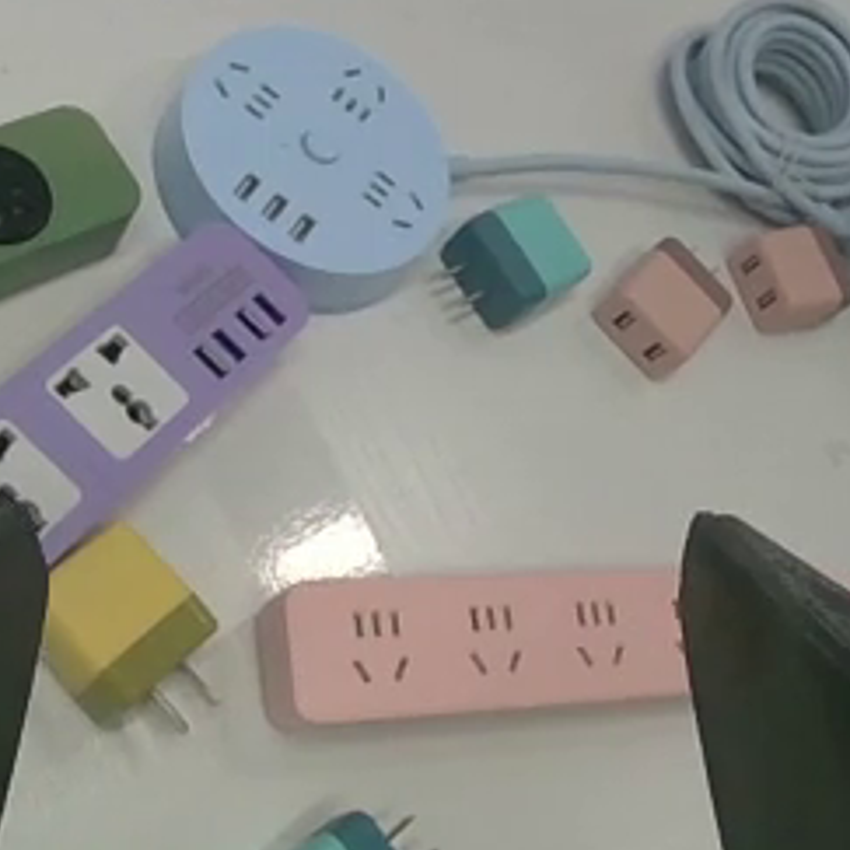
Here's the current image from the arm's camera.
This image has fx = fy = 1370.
(1) Is the width of the teal plug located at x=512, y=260 small enough for fingers that open to 90 millimetres?
Solution: yes
(2) Which way, left or right, should the teal plug be dragged across the image to reach the purple power strip?
Solution: left
